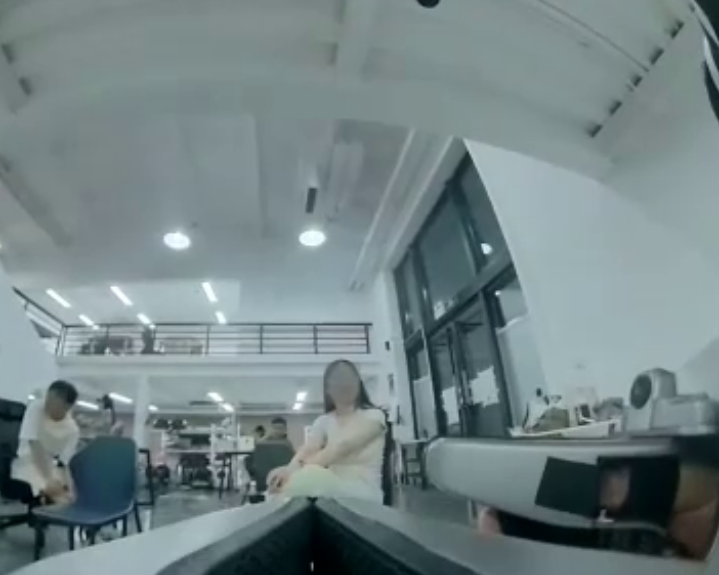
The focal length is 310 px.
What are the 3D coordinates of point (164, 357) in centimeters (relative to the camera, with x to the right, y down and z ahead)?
(-388.9, 130.3, 531.6)

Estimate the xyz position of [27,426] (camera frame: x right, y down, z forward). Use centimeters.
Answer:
(-224.8, 85.7, 123.9)

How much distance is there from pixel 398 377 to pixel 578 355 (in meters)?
3.717

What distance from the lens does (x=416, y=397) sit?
5.355 metres

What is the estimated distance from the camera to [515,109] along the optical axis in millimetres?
1787

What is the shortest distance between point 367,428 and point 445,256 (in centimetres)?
414.8

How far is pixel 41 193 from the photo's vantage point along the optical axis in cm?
395.8

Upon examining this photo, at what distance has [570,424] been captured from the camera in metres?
1.558

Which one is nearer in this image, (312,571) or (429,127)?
(312,571)

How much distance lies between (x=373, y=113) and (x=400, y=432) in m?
4.927

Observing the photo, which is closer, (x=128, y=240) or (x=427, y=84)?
(x=427, y=84)

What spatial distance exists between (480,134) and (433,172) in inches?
121.00

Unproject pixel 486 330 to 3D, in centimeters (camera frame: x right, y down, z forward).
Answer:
(159.5, 50.0, 378.3)

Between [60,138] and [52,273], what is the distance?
3.588 meters

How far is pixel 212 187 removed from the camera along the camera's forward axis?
17.079ft

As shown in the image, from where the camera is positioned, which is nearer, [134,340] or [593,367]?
[593,367]

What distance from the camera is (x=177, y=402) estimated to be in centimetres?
563.5

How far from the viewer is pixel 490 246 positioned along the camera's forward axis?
159.09 inches

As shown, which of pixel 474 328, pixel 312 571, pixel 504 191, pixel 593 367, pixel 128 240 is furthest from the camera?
pixel 128 240

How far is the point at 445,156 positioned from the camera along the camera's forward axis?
14.716ft

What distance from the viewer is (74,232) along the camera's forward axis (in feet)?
15.926

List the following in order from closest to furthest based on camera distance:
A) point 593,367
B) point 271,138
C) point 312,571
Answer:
point 312,571 < point 593,367 < point 271,138

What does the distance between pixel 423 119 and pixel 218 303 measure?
6.128 meters
